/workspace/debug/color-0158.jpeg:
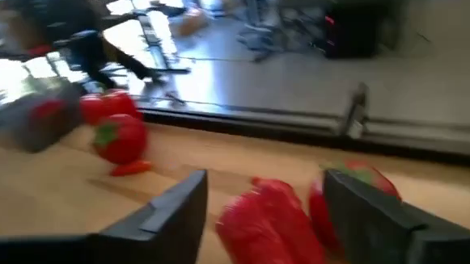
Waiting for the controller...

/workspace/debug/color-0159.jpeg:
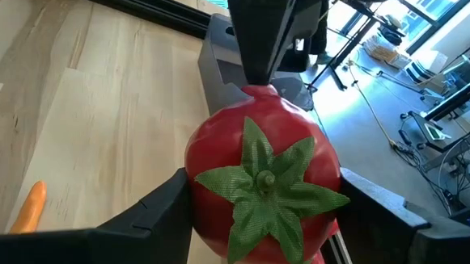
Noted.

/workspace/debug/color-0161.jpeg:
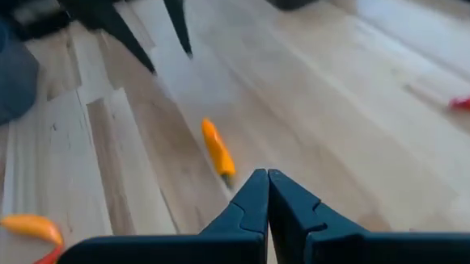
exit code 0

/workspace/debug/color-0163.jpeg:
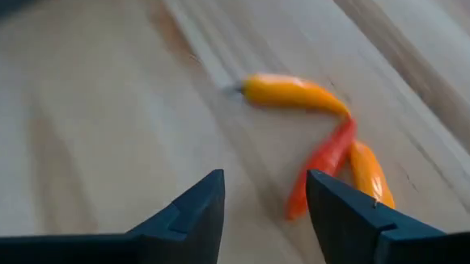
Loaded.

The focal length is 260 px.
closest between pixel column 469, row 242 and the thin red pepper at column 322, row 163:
Pixel column 469, row 242.
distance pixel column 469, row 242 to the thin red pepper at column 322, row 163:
0.085 metres.
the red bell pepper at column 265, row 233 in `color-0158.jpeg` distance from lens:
0.171 metres.
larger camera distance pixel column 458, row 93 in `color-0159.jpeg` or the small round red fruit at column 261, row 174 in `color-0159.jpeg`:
Pixel column 458, row 93 in `color-0159.jpeg`.
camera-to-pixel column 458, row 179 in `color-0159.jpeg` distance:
2.568 metres.
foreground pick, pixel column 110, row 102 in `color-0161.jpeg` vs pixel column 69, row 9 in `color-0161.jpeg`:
Pixel column 69, row 9 in `color-0161.jpeg`.
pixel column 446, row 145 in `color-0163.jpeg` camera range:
0.122 metres.
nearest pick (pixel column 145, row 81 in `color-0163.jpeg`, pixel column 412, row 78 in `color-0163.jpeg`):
Pixel column 412, row 78 in `color-0163.jpeg`.
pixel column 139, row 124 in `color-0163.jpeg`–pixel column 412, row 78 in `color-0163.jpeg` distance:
0.152 metres.
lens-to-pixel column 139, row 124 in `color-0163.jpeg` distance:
0.153 metres.
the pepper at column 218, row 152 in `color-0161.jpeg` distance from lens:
0.211 metres.
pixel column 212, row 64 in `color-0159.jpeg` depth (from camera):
0.396 metres.
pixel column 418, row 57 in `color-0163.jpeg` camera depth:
0.136 metres.
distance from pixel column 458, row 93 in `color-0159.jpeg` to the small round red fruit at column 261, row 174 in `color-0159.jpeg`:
4.105 metres.
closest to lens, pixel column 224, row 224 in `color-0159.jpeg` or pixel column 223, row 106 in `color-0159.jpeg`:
Pixel column 224, row 224 in `color-0159.jpeg`.
